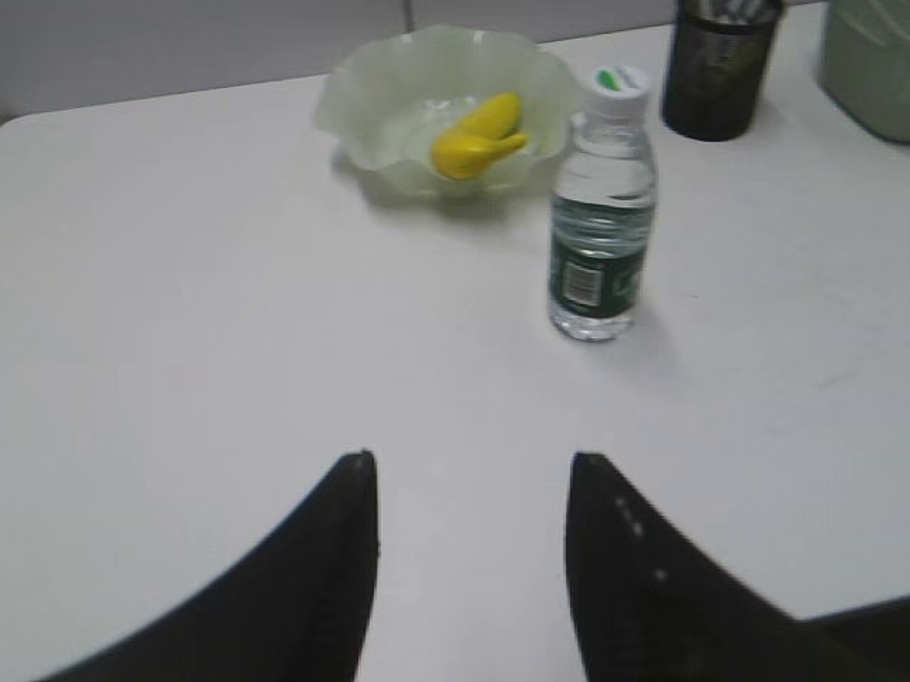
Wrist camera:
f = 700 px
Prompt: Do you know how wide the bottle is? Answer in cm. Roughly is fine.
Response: 6

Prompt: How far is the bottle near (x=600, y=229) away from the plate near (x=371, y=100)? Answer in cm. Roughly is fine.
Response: 31

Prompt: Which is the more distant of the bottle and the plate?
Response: plate

